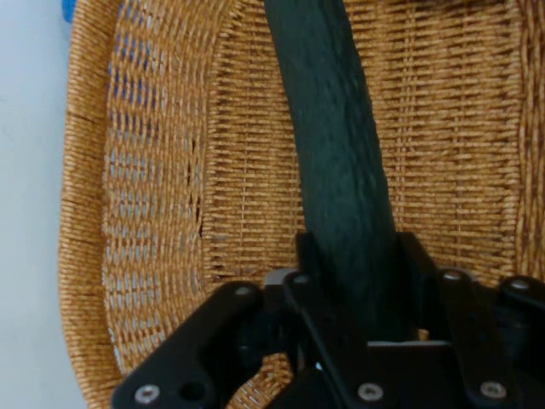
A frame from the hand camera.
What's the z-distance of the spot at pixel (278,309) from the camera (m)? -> 0.14 m
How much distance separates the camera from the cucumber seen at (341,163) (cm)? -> 17 cm
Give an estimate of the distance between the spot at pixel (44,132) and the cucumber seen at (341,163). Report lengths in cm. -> 29 cm
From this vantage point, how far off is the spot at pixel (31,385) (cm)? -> 37 cm
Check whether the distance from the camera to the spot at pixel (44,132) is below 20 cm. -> no
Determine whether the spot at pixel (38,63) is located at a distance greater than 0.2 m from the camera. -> yes
